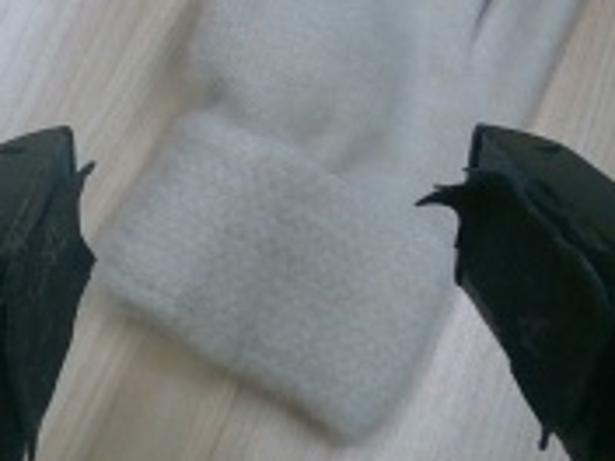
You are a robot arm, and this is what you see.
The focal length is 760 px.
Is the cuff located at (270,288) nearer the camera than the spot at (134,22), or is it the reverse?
The cuff located at (270,288) sits closer.
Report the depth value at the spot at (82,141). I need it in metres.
Around 0.186 m.
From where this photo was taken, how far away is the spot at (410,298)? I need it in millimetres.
Around 178 mm.
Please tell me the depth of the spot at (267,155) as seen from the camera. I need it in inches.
6.7 in or so.
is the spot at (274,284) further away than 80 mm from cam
yes
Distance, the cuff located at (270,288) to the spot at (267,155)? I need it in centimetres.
It's about 3.0 cm.
